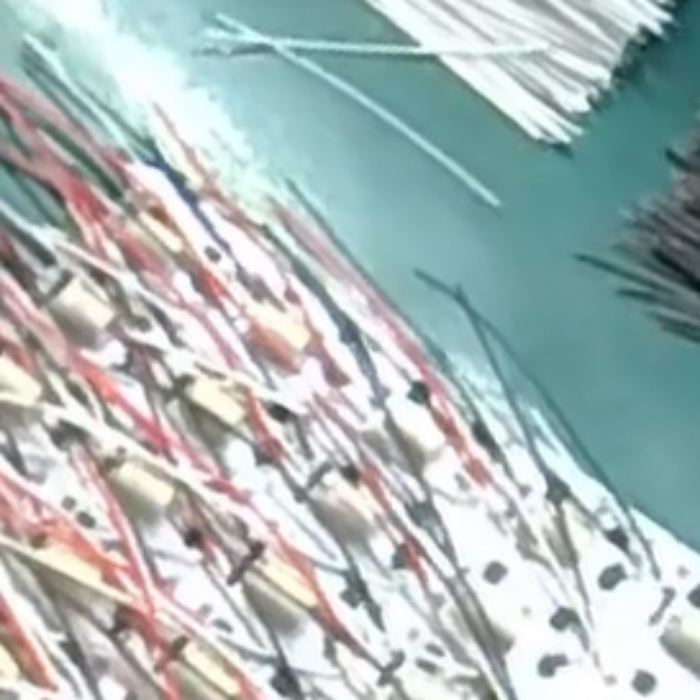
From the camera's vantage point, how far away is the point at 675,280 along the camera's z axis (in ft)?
1.35

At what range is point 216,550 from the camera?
0.37 metres

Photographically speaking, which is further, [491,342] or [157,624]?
[491,342]

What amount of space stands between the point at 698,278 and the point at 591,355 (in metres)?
0.03

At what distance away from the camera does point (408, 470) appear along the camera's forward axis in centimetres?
38.0

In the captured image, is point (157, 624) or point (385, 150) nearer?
point (157, 624)

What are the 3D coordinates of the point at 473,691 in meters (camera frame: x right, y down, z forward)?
(0.024, 0.066, 0.361)

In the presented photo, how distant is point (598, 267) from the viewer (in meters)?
0.41

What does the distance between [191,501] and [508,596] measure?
67mm

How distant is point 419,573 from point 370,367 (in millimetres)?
46

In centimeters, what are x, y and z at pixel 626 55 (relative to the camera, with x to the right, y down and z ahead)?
(6.5, -7.0, 42.6)

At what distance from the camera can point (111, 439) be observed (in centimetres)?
37.3

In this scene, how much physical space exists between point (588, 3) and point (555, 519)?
0.13 meters

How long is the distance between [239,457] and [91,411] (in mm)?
32

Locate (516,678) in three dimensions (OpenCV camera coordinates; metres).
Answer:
(0.032, 0.064, 0.363)

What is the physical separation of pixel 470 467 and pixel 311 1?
0.12 m

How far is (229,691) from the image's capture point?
0.36 m

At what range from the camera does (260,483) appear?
0.37 m

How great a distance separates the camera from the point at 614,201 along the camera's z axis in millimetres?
416

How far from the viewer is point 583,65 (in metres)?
0.43

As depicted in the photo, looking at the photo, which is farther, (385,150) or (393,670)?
(385,150)
